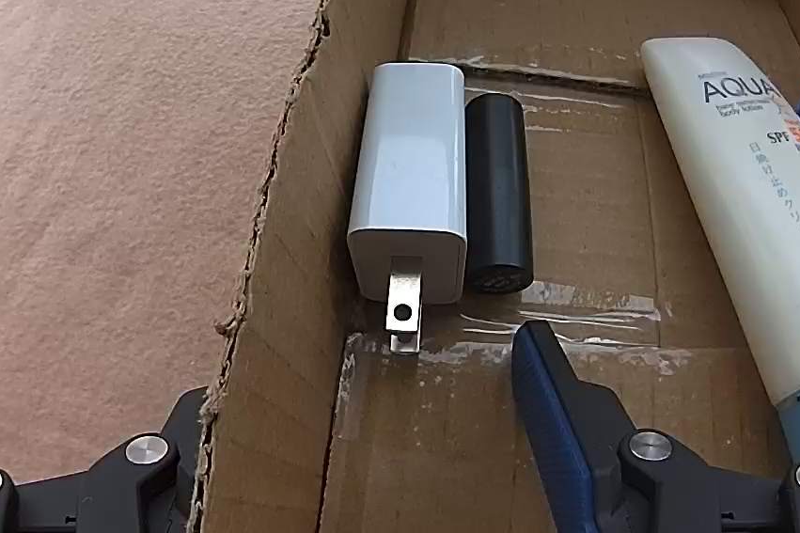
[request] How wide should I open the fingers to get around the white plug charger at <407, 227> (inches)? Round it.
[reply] 1 in
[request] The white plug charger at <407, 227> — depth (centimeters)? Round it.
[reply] 11 cm
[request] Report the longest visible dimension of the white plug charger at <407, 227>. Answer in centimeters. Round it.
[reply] 7 cm
